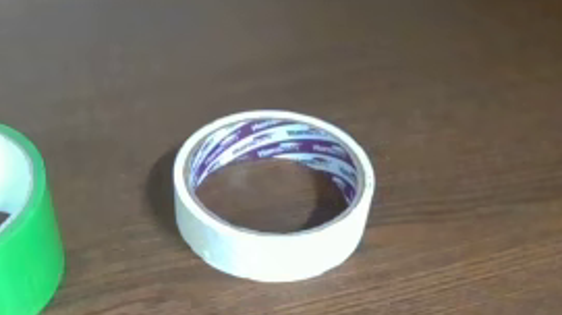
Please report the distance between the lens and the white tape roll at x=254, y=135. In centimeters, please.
About 33.7 cm.

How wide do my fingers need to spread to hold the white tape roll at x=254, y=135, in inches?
About 3.3 in.

